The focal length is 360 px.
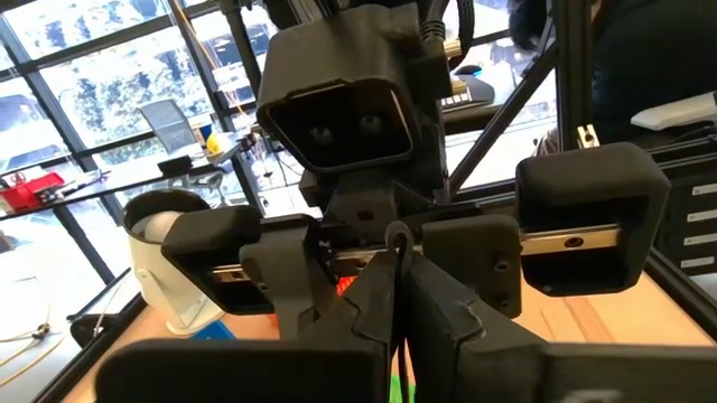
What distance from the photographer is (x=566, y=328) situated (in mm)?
355

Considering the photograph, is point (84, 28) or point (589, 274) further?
point (84, 28)

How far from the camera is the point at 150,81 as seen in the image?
10.340ft

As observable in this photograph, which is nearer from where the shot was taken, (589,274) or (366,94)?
(366,94)

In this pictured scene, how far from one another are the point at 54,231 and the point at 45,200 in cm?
205.8

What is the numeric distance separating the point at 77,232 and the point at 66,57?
5.318ft

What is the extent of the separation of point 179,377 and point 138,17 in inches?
148.40

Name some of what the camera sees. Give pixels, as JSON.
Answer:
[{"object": "thin ring", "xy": [399, 234]}]

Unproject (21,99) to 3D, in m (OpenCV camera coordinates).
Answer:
(-2.984, -0.931, 3.154)

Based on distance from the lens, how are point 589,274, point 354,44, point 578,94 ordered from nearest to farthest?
1. point 354,44
2. point 589,274
3. point 578,94

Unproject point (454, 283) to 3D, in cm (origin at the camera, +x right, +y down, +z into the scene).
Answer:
(2.1, 1.8, 8.2)

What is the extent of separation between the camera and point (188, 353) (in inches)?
1.38

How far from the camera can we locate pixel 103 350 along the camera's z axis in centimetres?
52.1

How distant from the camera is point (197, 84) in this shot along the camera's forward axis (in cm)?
318.2

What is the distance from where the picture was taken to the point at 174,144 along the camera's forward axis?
9.269 feet

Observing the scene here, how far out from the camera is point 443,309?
69 mm

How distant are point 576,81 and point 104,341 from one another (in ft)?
2.49

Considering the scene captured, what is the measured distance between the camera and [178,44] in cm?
304.5
